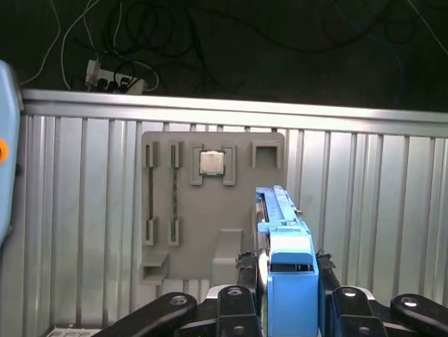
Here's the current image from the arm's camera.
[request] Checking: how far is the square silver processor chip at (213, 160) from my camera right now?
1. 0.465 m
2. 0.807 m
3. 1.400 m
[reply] 1
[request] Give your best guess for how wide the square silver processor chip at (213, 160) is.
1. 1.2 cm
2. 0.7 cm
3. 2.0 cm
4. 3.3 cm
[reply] 4
